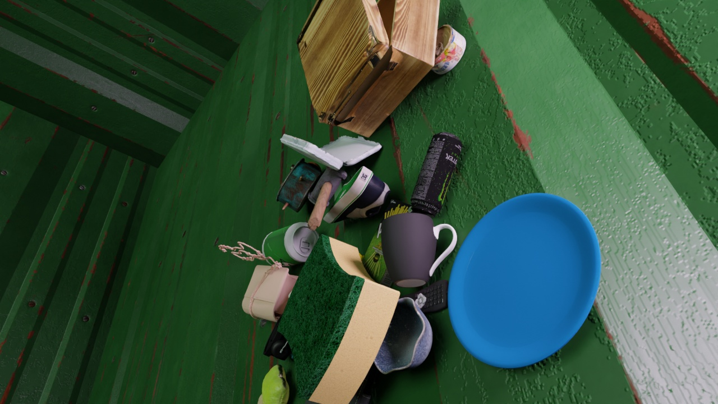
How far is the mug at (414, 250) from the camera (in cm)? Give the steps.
Edges: (380, 238), (457, 238)
Physical size ≈ 11.9 cm
Apparent size = 457 − 380 = 77 px
Focal length ≈ 510 px
Distance from the camera = focal length × physical size ÷ apparent size = 510 × 11.9 ÷ 77 = 78.8 cm
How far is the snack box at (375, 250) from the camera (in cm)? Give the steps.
Edges: (395, 200), (374, 280)
Physical size ≈ 14.6 cm
Apparent size = √((395 − 374)² + (280 − 200)²) = 83 px
Distance from the camera = focal length × physical size ÷ apparent size = 510 × 14.6 ÷ 83 = 89.7 cm
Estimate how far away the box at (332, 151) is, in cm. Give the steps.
Edges: (281, 143), (381, 145)
Physical size ≈ 22.2 cm
Apparent size = √((381 − 281)² + (145 − 143)²) = 100 px
Distance from the camera = focal length × physical size ÷ apparent size = 510 × 22.2 ÷ 100 = 113.2 cm
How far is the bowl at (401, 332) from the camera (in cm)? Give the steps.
Edges: (415, 300), (385, 374)
Physical size ≈ 11.6 cm
Apparent size = √((415 − 385)² + (374 − 300)²) = 80 px
Distance from the camera = focal length × physical size ÷ apparent size = 510 × 11.6 ÷ 80 = 74.0 cm
